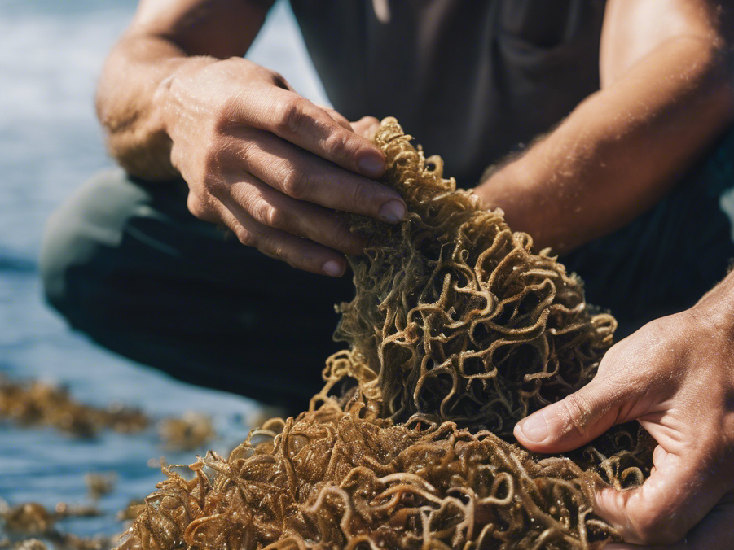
Input: Depth reading at the clump of sea moss seen at (463,307) (cm)?
Output: The clump of sea moss seen at (463,307) appears at a camera distance of 62.9cm.
Input: From this vantage point, how far off is the spot at pixel (547,338) (cm)?
Output: Measured from the camera, the spot at pixel (547,338) is 64.1cm away.
Input: How much distance separates the camera from the spot at pixel (537,397) (cm)?
Output: The camera depth at the spot at pixel (537,397) is 63.7cm.
Input: From where this photo was taken, how far away is the spot at pixel (632,455) (cm)?
Output: The spot at pixel (632,455) sits 60.2cm from the camera.
Input: Please tell me the depth of the spot at pixel (400,358) as seen from the camera. [cm]
Output: In camera coordinates, the spot at pixel (400,358) has a depth of 63.9cm.
Input: How much distance lies between the spot at pixel (400,358) and the clump of sea moss seen at (463,307), point to point (cm)?
Output: Measured in 3D, the distance from the spot at pixel (400,358) to the clump of sea moss seen at (463,307) is 4.4cm.
